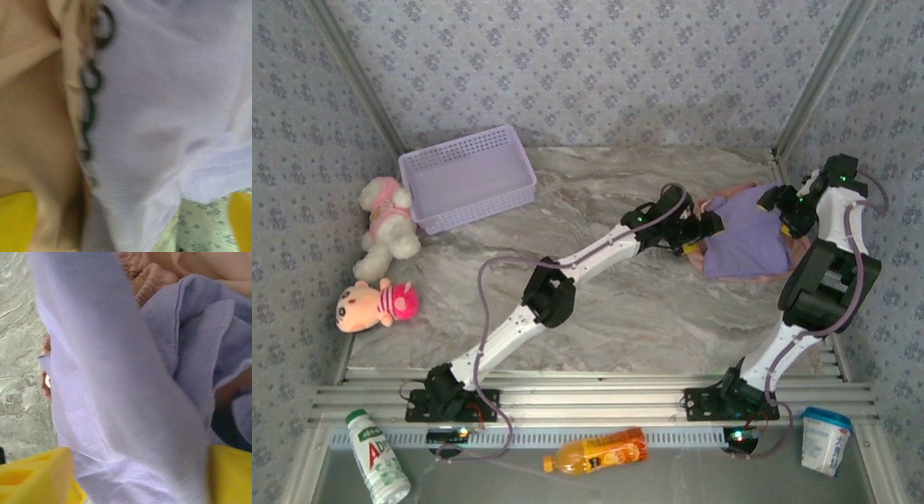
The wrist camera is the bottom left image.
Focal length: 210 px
Distance from the fingertips to the T-shirt near <115, 410>: 27 millimeters.
The in-plane displacement between the gripper axis and the pink garment near <220, 273> amounts to 58 millimeters right and 77 millimeters up.
To be level with the pink garment near <220, 273>, the gripper must still advance 92 millimeters.
